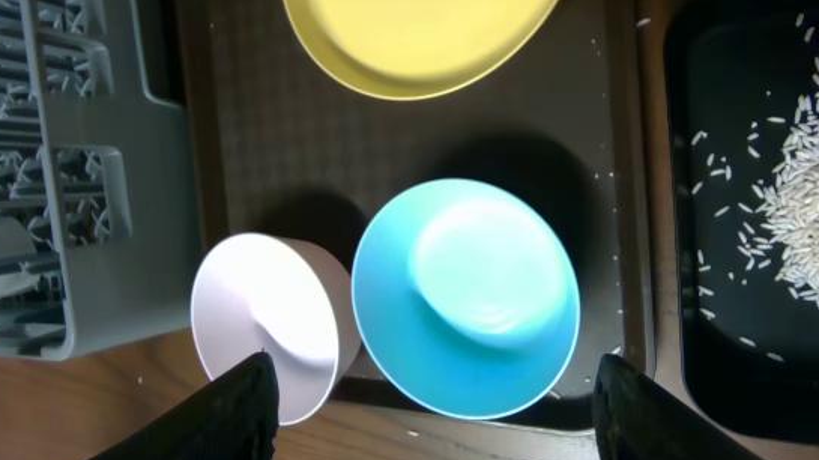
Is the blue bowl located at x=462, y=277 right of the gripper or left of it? right
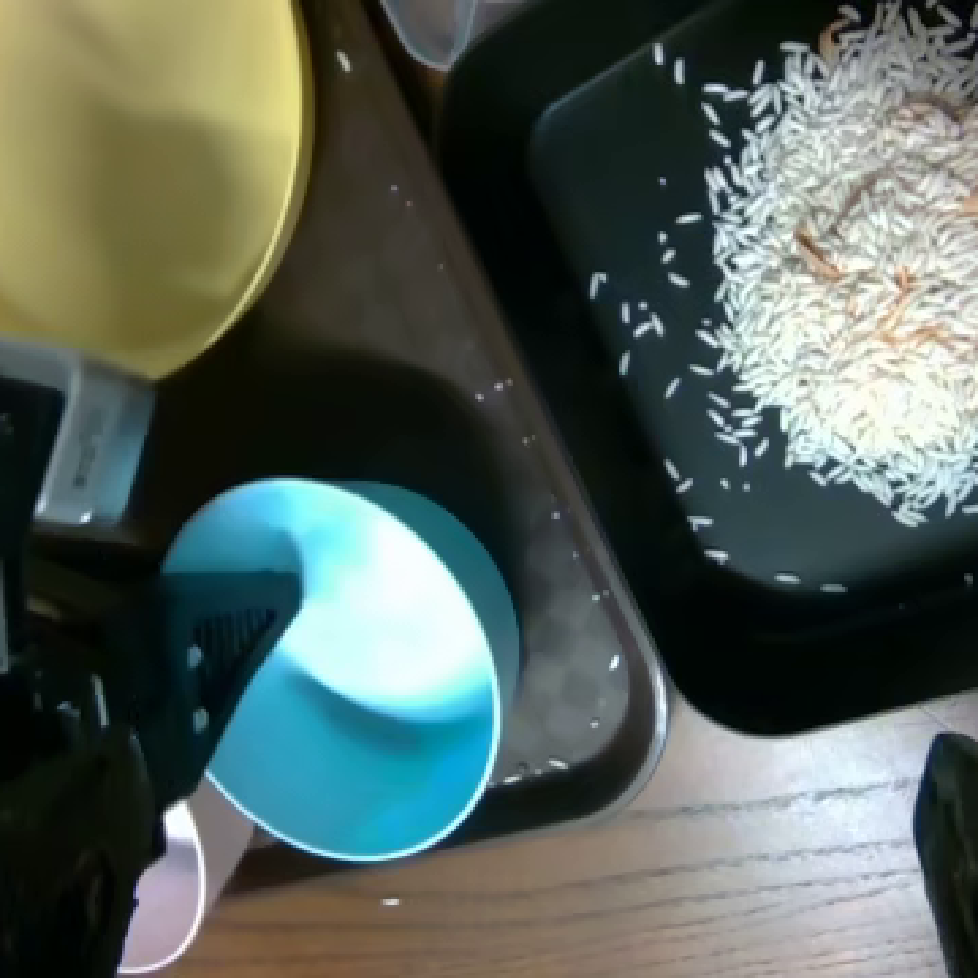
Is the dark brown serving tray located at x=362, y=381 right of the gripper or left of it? left
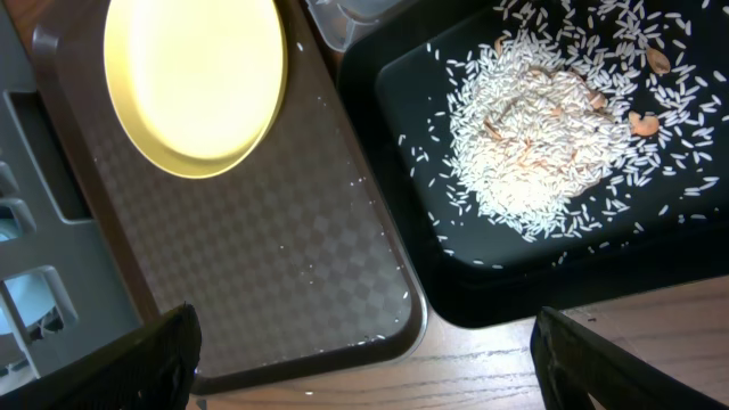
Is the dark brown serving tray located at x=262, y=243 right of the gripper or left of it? left
